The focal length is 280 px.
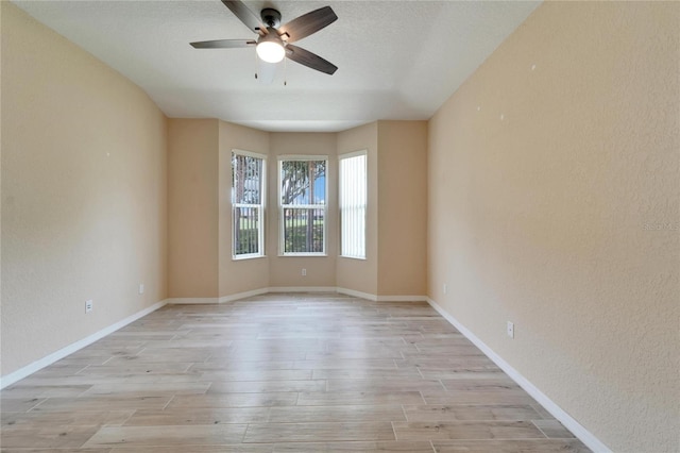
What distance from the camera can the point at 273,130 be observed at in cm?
473

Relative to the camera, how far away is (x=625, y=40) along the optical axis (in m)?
1.36

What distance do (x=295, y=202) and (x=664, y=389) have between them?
14.6 ft

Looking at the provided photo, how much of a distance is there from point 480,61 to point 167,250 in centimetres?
454

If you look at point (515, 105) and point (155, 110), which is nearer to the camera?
point (515, 105)

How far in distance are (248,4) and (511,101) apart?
7.11 feet

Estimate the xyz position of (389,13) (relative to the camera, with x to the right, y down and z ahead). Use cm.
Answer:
(39, -167, 223)

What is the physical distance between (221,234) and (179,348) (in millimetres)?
1867

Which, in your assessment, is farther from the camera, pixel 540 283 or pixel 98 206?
pixel 98 206

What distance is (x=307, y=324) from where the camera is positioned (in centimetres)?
329

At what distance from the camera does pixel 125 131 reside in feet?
10.8

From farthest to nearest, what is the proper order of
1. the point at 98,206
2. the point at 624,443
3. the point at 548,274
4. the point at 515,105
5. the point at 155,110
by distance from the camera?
the point at 155,110 > the point at 98,206 > the point at 515,105 > the point at 548,274 > the point at 624,443

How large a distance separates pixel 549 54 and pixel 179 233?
4562 mm

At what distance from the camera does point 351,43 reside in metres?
2.58

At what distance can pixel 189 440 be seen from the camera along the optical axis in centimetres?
157

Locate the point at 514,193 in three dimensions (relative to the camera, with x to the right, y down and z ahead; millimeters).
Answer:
(1345, -258, 2184)

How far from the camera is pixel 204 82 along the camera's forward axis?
10.8 feet

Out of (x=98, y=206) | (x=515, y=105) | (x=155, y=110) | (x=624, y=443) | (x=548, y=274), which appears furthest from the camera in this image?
(x=155, y=110)

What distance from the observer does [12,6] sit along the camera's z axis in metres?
2.10

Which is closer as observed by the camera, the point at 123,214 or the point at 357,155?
the point at 123,214

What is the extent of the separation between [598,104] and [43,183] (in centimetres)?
390

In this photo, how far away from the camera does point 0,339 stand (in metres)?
2.04

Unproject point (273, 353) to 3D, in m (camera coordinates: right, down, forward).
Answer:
(-0.60, 1.15, 2.58)
